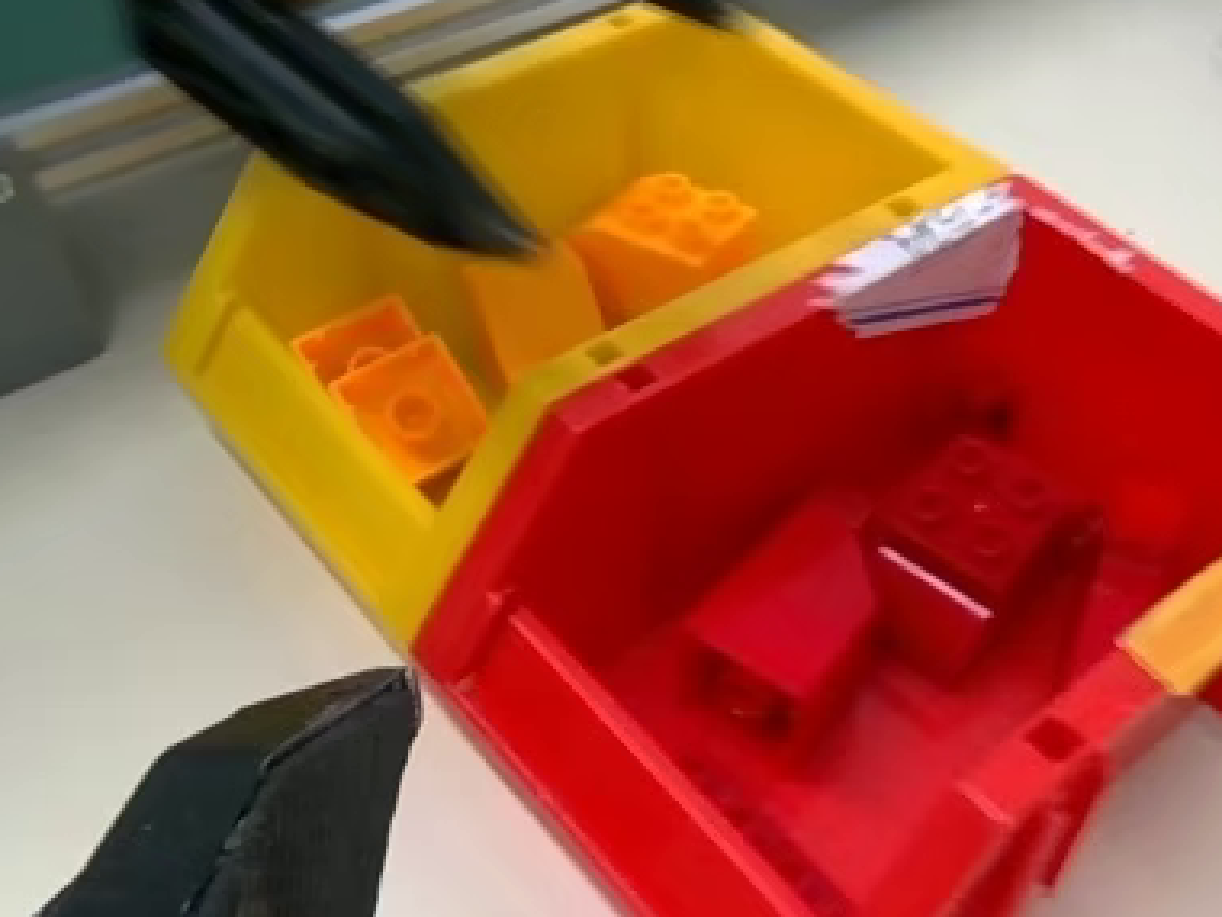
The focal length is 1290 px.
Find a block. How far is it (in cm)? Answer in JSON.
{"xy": [667, 236], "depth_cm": 34.4}
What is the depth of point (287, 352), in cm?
29.9
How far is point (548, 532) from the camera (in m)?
0.246
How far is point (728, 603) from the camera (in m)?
0.280
